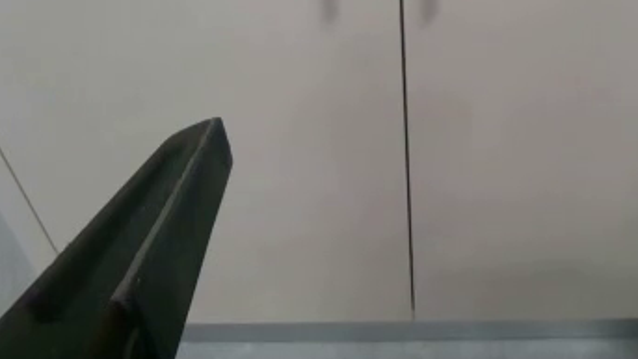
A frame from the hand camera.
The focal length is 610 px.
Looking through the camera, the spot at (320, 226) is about sixty-seven centimetres away.
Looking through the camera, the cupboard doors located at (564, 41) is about forty-nine centimetres away.
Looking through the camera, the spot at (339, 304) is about seventy-five centimetres away.
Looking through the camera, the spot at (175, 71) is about fifty-six centimetres away.
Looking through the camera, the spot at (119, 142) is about sixty-two centimetres away.
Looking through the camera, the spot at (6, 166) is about sixty-six centimetres away.
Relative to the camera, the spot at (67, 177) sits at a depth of sixty-six centimetres.
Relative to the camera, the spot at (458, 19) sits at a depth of fifty centimetres.
